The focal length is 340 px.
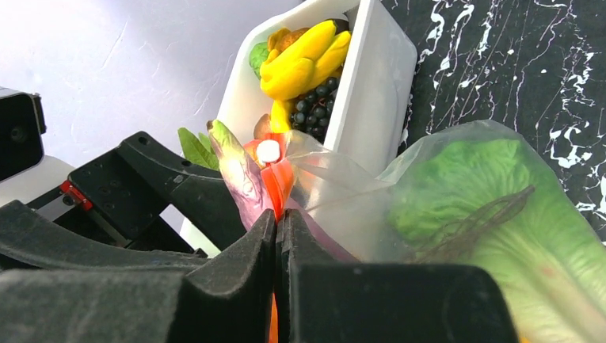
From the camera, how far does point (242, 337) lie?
64mm

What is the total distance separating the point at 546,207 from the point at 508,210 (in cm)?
3.1

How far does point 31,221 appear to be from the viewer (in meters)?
0.143

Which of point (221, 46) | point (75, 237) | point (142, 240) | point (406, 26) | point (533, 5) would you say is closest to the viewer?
point (75, 237)

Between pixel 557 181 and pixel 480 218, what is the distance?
74 millimetres

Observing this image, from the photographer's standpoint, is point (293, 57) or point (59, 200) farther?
point (293, 57)

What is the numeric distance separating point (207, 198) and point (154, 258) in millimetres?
69

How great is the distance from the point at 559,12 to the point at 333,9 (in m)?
0.259

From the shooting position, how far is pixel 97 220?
0.625ft

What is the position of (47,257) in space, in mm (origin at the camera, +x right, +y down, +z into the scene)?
(-102, 34, 134)

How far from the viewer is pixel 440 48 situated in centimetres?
46.8

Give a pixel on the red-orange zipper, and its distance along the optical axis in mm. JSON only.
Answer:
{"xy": [278, 184], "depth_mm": 141}

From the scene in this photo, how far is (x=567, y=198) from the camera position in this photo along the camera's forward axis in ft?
1.001

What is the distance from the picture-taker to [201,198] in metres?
0.214

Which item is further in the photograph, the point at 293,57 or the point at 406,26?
the point at 406,26

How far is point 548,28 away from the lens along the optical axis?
0.367 metres

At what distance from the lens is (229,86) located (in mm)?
607

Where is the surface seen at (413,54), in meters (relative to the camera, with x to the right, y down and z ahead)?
(0.154, -0.163, 0.482)
